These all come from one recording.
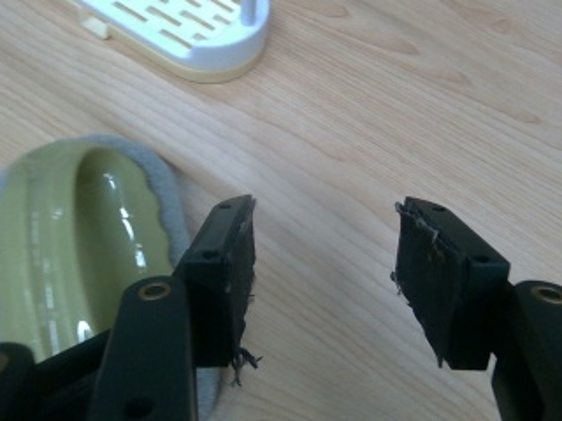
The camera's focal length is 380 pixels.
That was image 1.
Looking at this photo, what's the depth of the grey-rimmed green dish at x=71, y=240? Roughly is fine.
I'd estimate 13 centimeters.
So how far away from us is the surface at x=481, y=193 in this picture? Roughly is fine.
Maybe 20 centimeters.
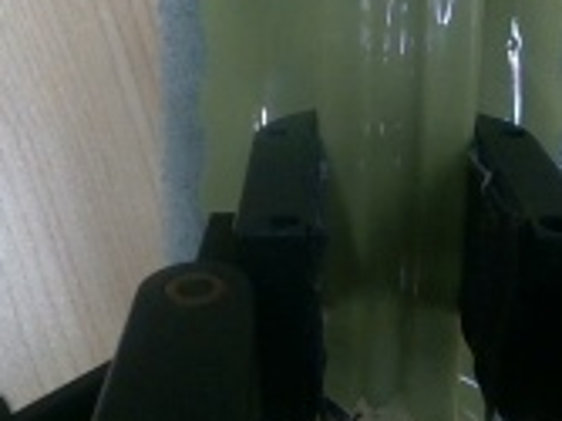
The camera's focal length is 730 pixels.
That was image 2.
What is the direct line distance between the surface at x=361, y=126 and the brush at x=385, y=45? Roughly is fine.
Around 1 centimeter, point to point.
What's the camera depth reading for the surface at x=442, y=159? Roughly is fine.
About 9 centimeters.
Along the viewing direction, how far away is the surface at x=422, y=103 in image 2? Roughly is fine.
That's 9 centimeters.
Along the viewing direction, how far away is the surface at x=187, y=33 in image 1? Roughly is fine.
Its depth is about 21 centimeters.
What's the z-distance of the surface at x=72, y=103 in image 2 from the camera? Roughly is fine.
Roughly 18 centimeters.
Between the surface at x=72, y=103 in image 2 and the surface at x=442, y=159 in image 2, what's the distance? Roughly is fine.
Close to 12 centimeters.
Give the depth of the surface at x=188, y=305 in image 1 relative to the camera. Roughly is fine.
The camera is 7 centimeters from the surface at x=188, y=305 in image 1.
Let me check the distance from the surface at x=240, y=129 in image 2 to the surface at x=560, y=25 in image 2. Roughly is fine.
Around 5 centimeters, point to point.
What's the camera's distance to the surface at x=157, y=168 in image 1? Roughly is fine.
The depth is 17 centimeters.
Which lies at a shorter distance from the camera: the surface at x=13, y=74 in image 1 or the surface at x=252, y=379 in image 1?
Going with the surface at x=252, y=379 in image 1.
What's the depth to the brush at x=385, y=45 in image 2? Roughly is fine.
Roughly 9 centimeters from the viewpoint.
